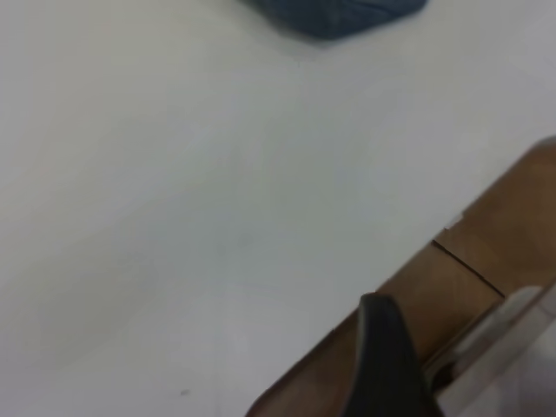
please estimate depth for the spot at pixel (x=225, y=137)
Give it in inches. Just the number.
17.3
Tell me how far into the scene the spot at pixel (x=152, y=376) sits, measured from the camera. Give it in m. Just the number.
0.377
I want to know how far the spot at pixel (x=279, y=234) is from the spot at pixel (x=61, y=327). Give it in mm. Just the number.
171
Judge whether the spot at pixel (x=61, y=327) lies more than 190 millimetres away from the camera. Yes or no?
yes
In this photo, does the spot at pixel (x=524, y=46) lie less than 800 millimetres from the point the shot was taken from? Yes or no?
yes
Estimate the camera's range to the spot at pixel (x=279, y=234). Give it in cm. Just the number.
41.6
